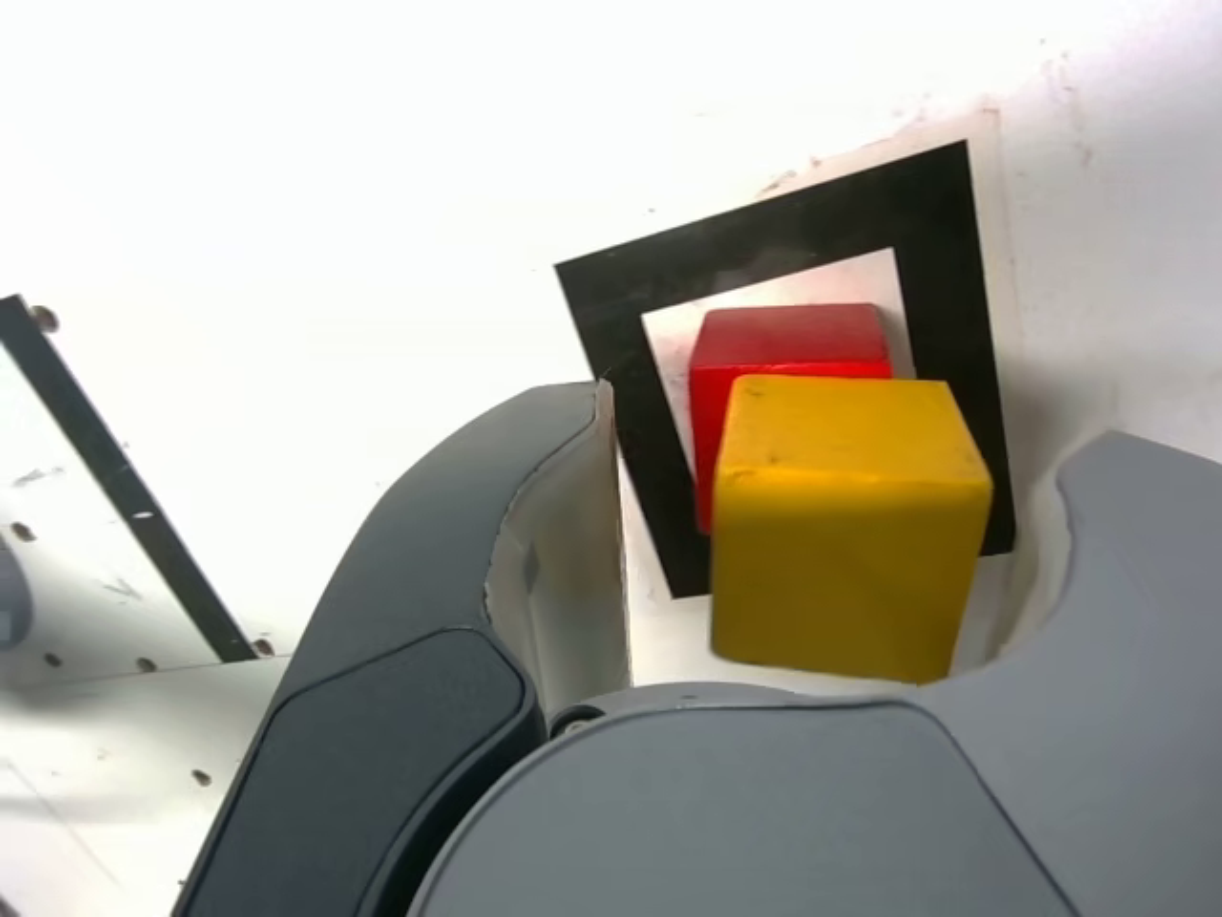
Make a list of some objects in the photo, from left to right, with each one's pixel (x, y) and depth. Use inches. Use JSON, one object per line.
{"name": "red cube", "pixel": [833, 339], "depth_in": 6.2}
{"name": "yellow cube", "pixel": [850, 516], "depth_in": 4.4}

